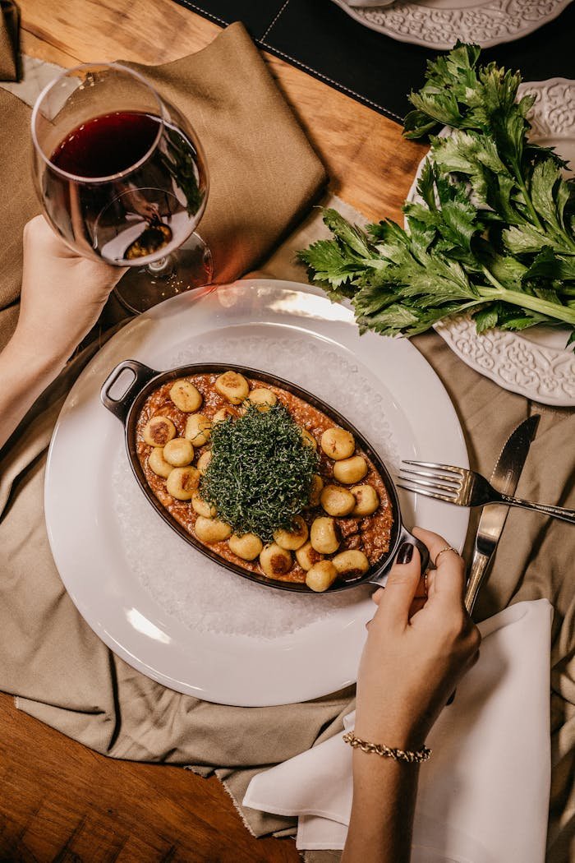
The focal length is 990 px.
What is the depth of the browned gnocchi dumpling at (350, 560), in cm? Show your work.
Edges: (331, 562), (368, 562)
Physical span across the view ~ 2.4 cm
Span in the image = 368 - 331 = 37 px
Depth = focal length * physical span / span in the image = 990 * 2.4 / 37 = 64.2 cm
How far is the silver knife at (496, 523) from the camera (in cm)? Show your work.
Edges: (531, 415), (466, 608)
Physical span across the view ~ 13.7 cm
Span in the image = sqrt((531 - 466)**2 + (608 - 415)**2) = 204 px
Depth = focal length * physical span / span in the image = 990 * 13.7 / 204 = 66.5 cm
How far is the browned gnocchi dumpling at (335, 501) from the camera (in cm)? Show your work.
Edges: (320, 500), (355, 500)
Physical span across the view ~ 2.3 cm
Span in the image = 355 - 320 = 35 px
Depth = focal length * physical span / span in the image = 990 * 2.3 / 35 = 65.1 cm
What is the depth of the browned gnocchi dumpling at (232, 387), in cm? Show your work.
Edges: (215, 387), (249, 387)
Physical span across the view ~ 2.2 cm
Span in the image = 249 - 215 = 34 px
Depth = focal length * physical span / span in the image = 990 * 2.2 / 34 = 64.1 cm
